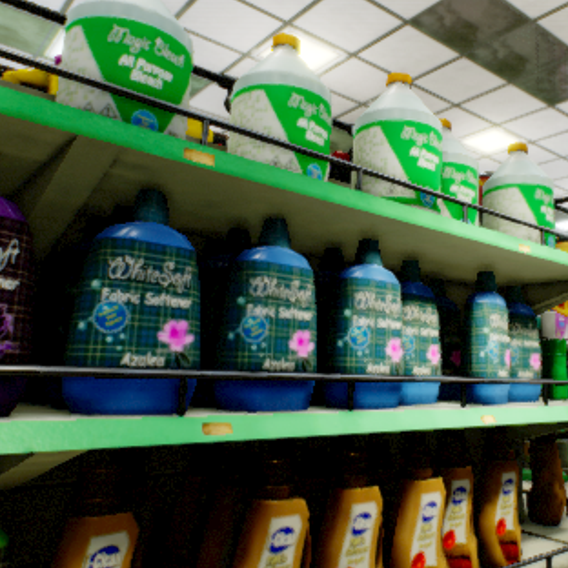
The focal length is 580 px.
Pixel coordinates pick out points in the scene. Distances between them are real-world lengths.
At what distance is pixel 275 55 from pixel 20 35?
6255mm

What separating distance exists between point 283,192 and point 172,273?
331mm

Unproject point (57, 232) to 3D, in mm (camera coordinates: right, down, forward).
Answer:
(-538, -131, 1546)

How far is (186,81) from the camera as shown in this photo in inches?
62.0

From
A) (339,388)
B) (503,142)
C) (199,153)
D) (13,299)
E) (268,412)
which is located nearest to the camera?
(13,299)

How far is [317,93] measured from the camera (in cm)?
174

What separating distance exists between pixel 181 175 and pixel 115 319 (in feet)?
1.17

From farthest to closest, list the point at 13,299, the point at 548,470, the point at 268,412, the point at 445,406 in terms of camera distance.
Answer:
1. the point at 548,470
2. the point at 445,406
3. the point at 268,412
4. the point at 13,299

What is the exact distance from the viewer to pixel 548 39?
5767 millimetres

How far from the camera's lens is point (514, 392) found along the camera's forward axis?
230 cm

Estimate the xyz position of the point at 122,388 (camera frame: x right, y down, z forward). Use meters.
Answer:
(-0.32, 0.21, 1.28)

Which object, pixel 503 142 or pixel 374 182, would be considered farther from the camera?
pixel 503 142

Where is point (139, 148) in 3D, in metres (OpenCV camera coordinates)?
(-0.28, -0.28, 1.25)

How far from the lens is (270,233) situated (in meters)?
1.54

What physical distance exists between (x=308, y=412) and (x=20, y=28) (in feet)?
22.4

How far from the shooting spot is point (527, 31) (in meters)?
5.69

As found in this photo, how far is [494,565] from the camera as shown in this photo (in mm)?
2041

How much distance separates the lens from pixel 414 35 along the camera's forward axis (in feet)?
19.8

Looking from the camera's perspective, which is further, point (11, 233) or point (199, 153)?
point (199, 153)

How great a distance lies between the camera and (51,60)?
7.51 meters

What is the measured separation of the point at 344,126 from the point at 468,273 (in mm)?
2456

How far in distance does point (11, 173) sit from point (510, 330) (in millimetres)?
1850
